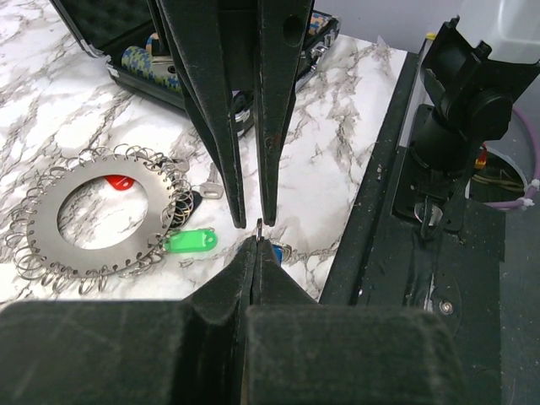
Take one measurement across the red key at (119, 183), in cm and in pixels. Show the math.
True size ≈ 2.8 cm
Edges: (108, 183), (135, 183)
Apparent size = 135 - 108 = 27 px
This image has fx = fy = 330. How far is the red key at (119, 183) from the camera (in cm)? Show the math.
Depth = focal length · true size / apparent size = 330 · 2.8 / 27 = 34.2 cm
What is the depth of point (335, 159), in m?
0.391
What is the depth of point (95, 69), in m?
0.468
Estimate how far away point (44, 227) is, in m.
0.309
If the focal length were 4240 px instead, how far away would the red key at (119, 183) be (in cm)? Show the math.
Depth = focal length · true size / apparent size = 4240 · 2.8 / 27 = 439.7 cm
